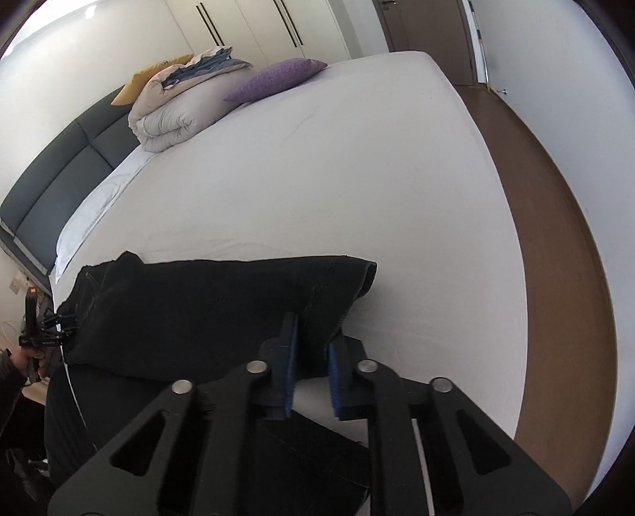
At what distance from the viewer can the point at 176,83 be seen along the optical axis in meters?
0.757

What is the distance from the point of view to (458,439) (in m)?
0.041

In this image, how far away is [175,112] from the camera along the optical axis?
815mm

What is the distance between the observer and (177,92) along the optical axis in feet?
2.564

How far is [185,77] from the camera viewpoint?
0.787 metres

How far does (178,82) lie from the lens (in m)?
0.765
